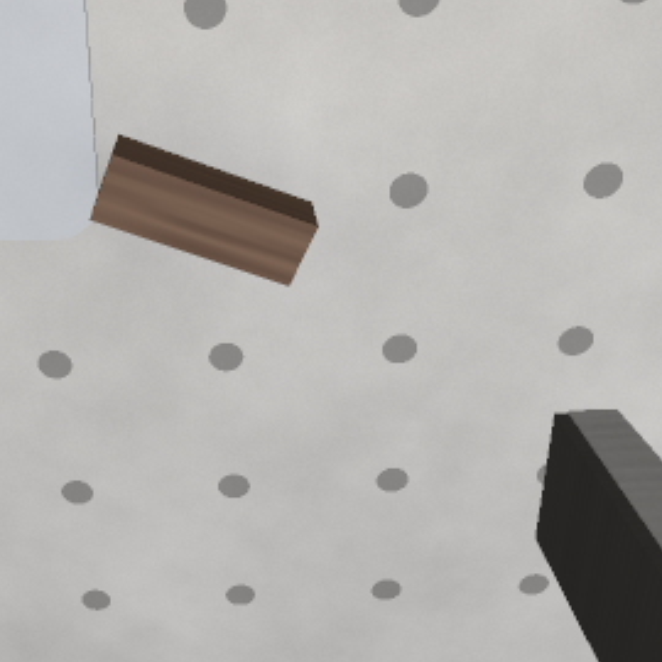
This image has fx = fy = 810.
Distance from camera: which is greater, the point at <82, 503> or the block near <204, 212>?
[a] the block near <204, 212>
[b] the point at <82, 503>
b
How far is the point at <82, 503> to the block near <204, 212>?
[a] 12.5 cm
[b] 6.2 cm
a
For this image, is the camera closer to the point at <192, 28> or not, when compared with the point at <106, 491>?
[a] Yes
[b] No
a
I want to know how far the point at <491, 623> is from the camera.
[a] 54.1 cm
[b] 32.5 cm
b
